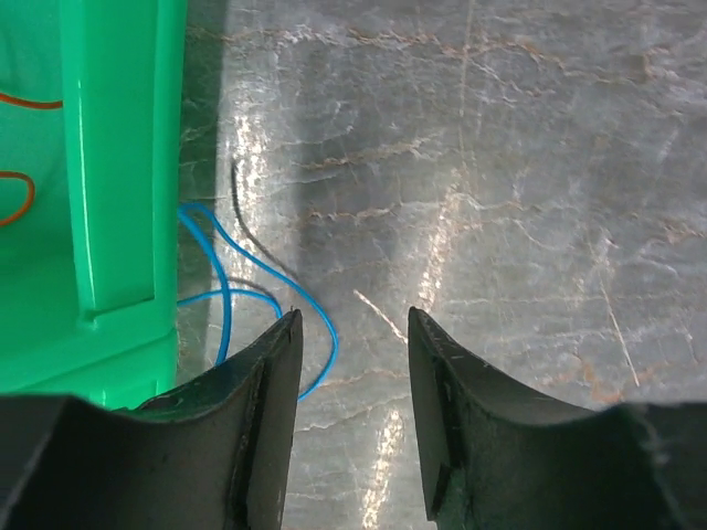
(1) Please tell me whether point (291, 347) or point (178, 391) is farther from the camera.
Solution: point (291, 347)
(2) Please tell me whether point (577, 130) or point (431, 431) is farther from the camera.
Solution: point (577, 130)
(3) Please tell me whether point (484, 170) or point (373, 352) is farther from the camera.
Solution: point (373, 352)
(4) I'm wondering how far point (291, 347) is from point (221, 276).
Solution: 6.4 centimetres
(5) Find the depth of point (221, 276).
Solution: 17.2 centimetres
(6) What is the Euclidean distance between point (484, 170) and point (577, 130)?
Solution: 3.5 centimetres
